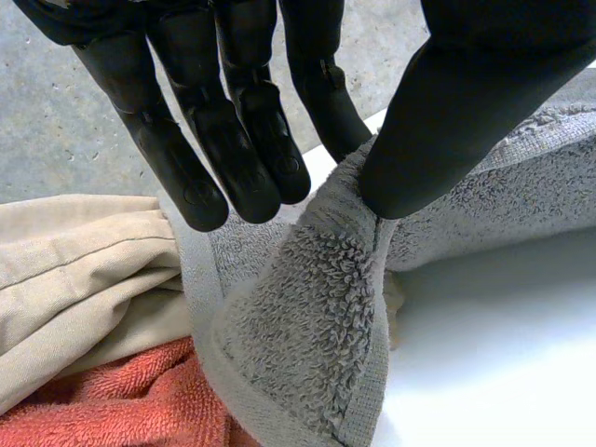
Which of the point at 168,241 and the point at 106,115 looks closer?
the point at 168,241

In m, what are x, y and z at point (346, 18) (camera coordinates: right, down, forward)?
(0.086, -0.373, 0.650)

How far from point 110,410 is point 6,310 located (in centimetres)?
6.2

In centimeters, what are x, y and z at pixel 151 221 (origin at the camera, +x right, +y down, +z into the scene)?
(-8.2, -0.3, 20.4)

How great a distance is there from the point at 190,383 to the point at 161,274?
0.06 metres

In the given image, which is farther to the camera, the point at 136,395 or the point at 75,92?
the point at 75,92

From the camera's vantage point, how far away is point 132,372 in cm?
18.0

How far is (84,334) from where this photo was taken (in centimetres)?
16.4

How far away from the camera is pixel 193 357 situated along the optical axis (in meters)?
0.19

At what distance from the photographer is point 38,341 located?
0.16 meters

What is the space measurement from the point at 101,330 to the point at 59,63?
0.46 meters

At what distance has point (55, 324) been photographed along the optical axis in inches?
6.37

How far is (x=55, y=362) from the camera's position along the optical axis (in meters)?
0.16

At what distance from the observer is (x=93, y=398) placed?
0.562ft

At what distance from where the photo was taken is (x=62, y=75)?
0.48 meters

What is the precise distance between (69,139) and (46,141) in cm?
2.8

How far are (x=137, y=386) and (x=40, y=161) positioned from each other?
17.72 inches

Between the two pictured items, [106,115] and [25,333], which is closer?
[25,333]

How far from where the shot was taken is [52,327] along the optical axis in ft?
0.53

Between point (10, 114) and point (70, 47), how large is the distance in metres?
0.12

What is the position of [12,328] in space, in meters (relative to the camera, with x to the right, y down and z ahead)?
(-0.123, 0.044, 0.155)
